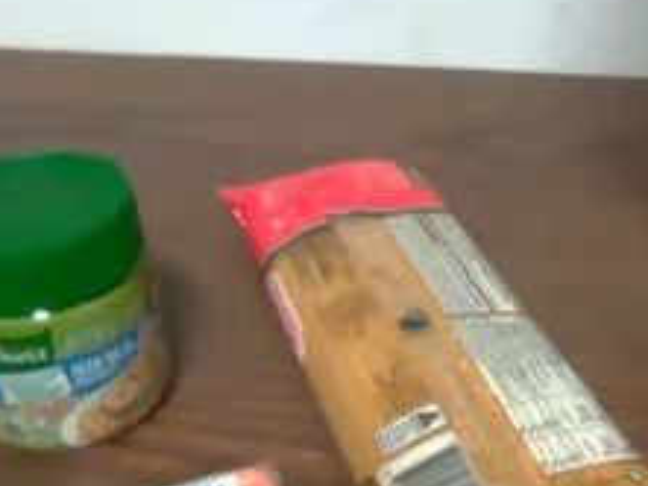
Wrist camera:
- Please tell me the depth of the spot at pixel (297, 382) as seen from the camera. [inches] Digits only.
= 14.6
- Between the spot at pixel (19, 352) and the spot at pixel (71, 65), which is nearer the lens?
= spot at pixel (19, 352)
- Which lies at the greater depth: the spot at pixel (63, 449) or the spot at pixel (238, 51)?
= spot at pixel (238, 51)
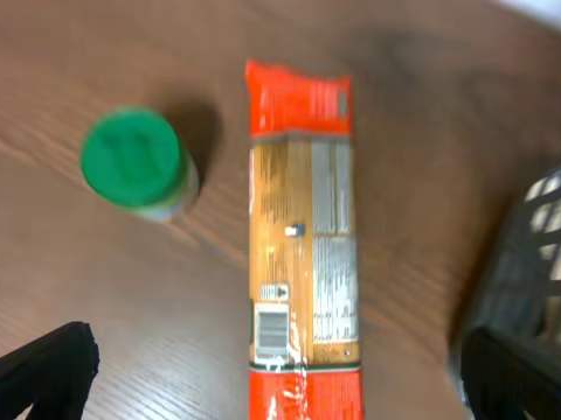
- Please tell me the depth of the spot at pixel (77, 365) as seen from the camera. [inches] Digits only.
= 3.5
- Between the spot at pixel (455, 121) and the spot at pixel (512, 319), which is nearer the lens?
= spot at pixel (512, 319)
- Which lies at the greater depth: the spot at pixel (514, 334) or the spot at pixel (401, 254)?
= spot at pixel (401, 254)
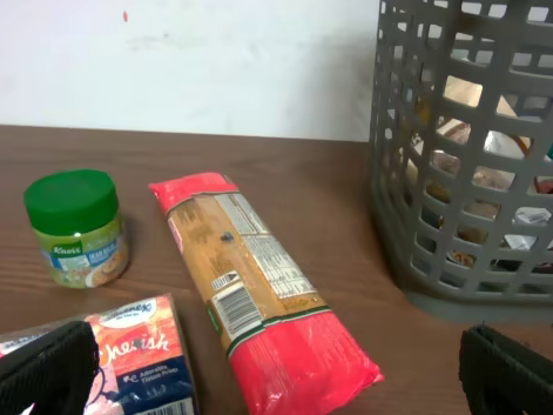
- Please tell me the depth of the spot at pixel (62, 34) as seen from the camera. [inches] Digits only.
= 21.3
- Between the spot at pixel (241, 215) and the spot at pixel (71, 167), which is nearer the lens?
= spot at pixel (241, 215)
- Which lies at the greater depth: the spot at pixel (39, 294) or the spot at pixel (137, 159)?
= spot at pixel (137, 159)
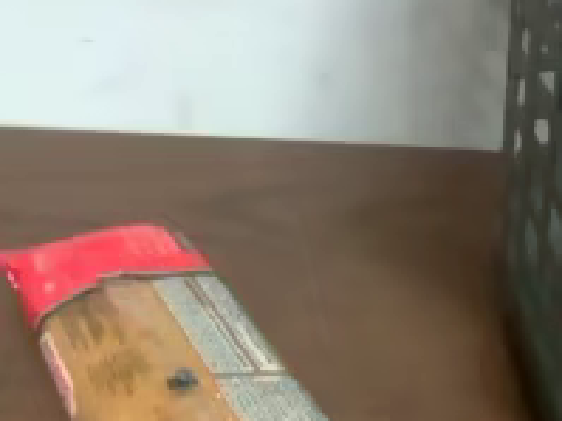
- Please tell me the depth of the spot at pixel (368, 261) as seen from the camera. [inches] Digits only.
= 19.1
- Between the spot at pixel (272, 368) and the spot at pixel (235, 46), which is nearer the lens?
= spot at pixel (272, 368)
